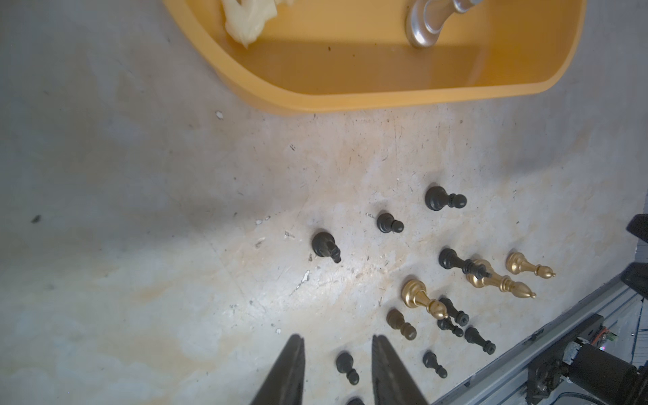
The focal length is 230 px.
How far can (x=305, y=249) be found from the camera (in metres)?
0.167

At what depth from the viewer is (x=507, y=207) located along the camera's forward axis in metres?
0.253

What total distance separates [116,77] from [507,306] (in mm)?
412

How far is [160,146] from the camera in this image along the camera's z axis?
0.124 meters

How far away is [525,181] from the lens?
259mm

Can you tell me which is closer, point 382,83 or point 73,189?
point 73,189

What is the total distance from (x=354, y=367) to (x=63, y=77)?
25.7 cm

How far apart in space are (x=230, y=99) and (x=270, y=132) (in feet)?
0.092

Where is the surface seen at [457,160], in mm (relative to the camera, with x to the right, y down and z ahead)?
(119, -45, 212)

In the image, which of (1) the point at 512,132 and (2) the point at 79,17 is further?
(1) the point at 512,132

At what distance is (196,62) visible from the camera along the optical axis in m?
0.124

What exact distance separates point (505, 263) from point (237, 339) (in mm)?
296

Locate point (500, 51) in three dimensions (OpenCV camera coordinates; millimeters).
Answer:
(141, -124, 188)

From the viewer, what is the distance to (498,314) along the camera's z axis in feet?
0.922

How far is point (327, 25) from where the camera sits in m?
0.145

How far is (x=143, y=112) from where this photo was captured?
0.390ft

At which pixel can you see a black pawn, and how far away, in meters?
[347, 367], 0.190 meters
